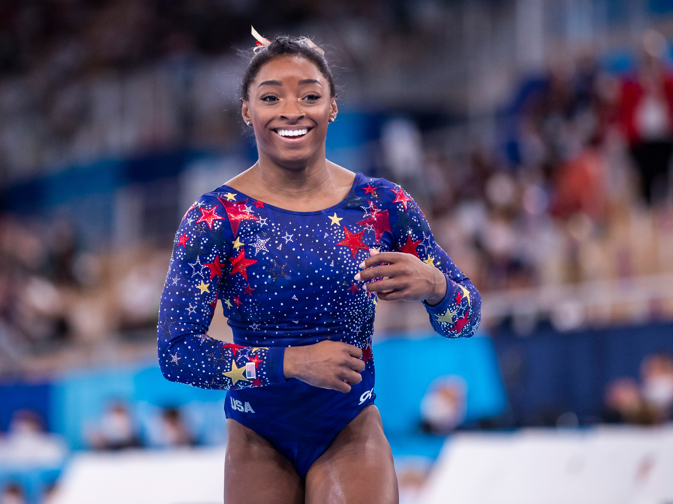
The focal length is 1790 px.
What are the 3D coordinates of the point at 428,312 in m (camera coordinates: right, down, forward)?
(0.29, 0.19, 5.68)

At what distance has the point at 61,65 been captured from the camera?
32834mm

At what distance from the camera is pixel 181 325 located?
525 cm

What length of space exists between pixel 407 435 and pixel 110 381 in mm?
4785

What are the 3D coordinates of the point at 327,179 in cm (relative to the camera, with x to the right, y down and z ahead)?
(-3, -24, 583)

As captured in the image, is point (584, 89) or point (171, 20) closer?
point (584, 89)

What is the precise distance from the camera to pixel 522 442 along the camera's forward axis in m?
12.6

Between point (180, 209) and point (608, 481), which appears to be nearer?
point (608, 481)

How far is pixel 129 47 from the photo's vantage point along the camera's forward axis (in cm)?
3125

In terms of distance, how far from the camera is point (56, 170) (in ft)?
110

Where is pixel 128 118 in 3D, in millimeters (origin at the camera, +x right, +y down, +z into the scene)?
(-3541, -2288, 30534)

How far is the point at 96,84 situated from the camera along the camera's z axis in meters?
31.0

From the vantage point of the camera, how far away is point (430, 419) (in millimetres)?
14741

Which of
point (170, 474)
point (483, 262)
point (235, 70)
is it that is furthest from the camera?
point (235, 70)

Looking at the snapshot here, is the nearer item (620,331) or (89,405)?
(620,331)

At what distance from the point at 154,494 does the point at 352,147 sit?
43.9 ft

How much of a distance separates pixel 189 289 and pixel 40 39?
96.3 feet

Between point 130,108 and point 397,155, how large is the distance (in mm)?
9182

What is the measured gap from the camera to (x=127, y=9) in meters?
31.9

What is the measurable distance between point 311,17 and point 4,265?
640 centimetres

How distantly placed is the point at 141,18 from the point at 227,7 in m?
1.65

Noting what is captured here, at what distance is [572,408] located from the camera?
44.7 ft

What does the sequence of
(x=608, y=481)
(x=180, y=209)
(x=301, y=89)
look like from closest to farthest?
(x=301, y=89) < (x=608, y=481) < (x=180, y=209)
